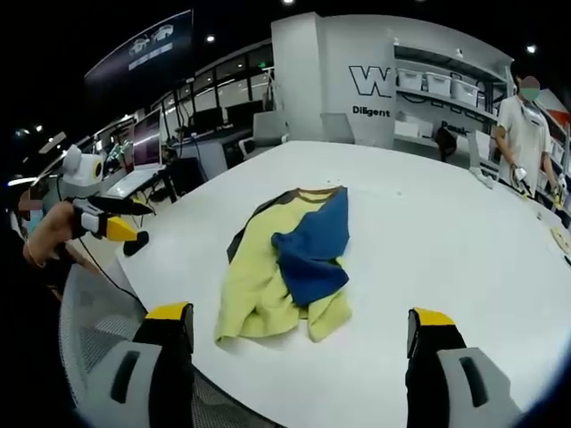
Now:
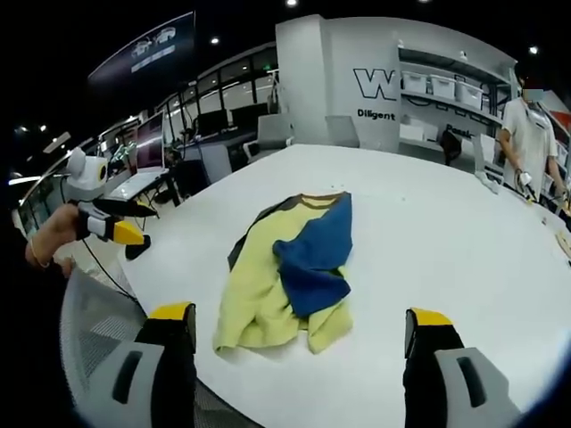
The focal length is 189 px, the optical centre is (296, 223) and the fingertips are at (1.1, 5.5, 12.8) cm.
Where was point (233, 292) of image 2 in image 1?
[233, 283]
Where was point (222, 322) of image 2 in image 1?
[223, 313]
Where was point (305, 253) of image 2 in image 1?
[303, 244]
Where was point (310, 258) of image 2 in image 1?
[308, 249]
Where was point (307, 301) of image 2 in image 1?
[306, 291]
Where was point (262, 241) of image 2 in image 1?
[261, 233]
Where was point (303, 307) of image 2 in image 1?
[303, 296]
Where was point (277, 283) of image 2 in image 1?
[277, 274]
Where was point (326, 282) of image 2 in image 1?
[324, 271]
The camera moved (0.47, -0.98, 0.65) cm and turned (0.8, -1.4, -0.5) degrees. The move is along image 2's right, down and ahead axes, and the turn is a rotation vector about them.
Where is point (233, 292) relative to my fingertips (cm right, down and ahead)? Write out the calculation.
Match in image 1: (233, 283)
Lens distortion: small
Corrected for the turn = (233, 283) rotated by (-0.8, 1.4, 0.5) degrees = (237, 285)
Disparity in y = 285 - 292 = -7 px, too small to triangulate
Estimated depth ≈ 28.1 cm
Right of the camera ≈ -10.2 cm
Down from the camera ≈ 11.1 cm
From the fingertips = (right, down, depth) - fingertips = (-10.2, 11.1, 28.1) - (1.1, 5.5, 12.8) = (-11.3, 5.6, 15.3) cm
Between the fingers? no
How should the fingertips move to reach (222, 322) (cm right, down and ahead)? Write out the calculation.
Match in image 1: (223, 313)
Lens distortion: too large to triangulate
Estimated depth ≈ 21.8 cm
Right of the camera ≈ -10.0 cm
Down from the camera ≈ 13.5 cm
From the fingertips = (right, down, depth) - fingertips = (-10.0, 13.5, 21.8) - (1.1, 5.5, 12.8) = (-11.1, 8.0, 9.0) cm
Between the fingers? no
